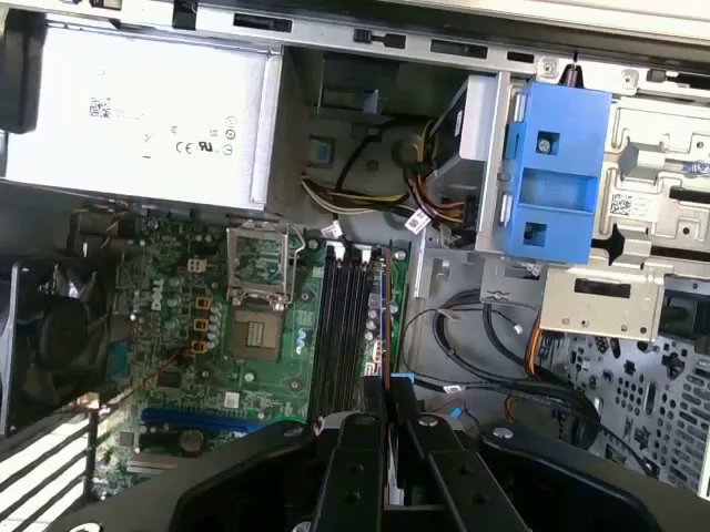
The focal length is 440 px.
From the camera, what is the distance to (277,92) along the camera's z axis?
214mm

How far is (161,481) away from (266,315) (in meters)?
0.28

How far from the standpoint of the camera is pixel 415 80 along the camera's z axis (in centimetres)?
24.5

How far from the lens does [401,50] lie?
0.671ft

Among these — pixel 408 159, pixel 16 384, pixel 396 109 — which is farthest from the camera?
pixel 408 159

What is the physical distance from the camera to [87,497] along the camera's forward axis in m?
0.37

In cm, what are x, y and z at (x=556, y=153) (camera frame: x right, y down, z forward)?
(9.5, -5.6, 20.6)

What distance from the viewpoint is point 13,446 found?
27.8 centimetres

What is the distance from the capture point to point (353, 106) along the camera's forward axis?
0.22m

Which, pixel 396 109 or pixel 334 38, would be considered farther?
pixel 396 109

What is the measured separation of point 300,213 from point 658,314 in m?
0.25

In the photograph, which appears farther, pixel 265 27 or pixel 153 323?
pixel 153 323

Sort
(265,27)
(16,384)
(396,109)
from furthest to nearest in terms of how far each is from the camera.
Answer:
(396,109), (16,384), (265,27)

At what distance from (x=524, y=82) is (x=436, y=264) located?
0.610ft

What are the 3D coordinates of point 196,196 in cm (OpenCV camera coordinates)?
(-7.9, -3.7, 21.7)

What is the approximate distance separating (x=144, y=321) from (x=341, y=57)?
0.27 metres

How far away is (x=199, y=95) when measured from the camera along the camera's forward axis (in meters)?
0.21

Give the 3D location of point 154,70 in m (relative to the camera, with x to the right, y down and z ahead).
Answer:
(-0.098, -0.098, 0.212)

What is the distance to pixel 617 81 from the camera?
0.21 m

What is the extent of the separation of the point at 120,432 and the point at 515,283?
0.34 m

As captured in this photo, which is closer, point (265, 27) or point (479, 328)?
point (265, 27)

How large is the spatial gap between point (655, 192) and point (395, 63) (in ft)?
0.47

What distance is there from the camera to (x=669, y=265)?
218mm
